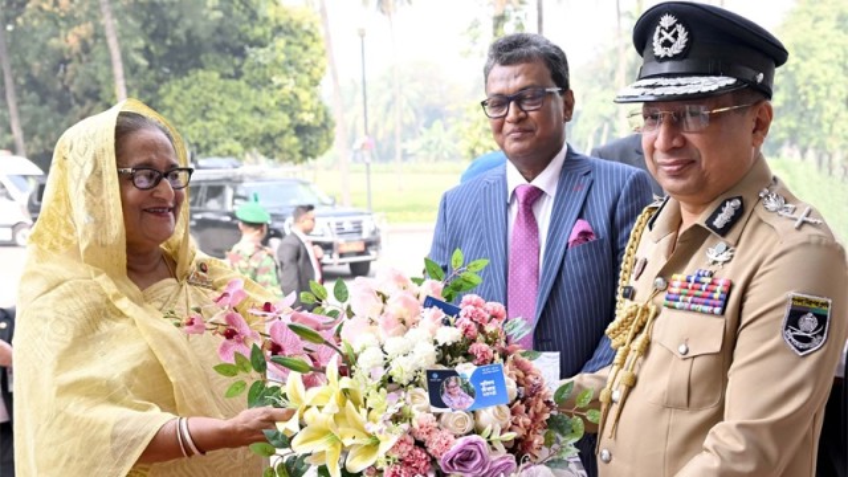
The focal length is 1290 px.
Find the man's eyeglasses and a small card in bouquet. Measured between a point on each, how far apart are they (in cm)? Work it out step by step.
Man's eyeglasses: pixel (677, 117), depth ≈ 165.2 cm
Small card in bouquet: pixel (467, 388), depth ≈ 150.1 cm
Difference across the image ≈ 43.0 cm
Depth difference = 165.2 - 150.1 = 15.1 cm
Straight-line distance = √(difference across the image² + depth difference²) = √(43.0² + 15.1²) = 45.6 cm
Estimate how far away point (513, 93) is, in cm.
211.0
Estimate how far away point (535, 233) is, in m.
2.096
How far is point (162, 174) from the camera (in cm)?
188.2
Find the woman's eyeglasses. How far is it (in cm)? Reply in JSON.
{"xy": [157, 175], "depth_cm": 187.8}
